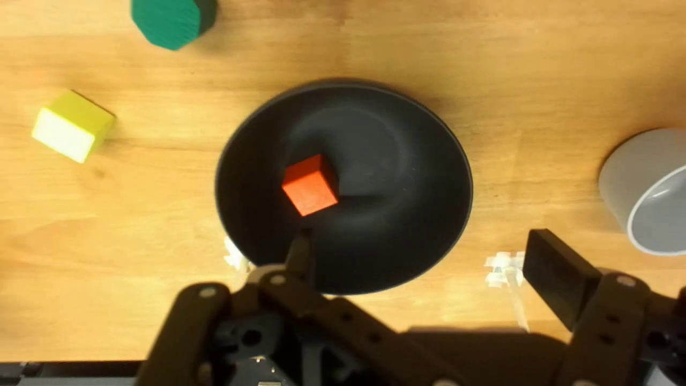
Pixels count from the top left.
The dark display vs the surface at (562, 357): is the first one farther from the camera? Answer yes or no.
Not found.

Find which of the green block and the surface at (441, 283) lies farther from the camera.
The surface at (441, 283).

Guess how far the black bowl near (390, 161) is from the lens. Round it.
31 cm.

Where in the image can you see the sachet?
Not in view.

Is there a red block in this image? Answer yes or no.
Yes.

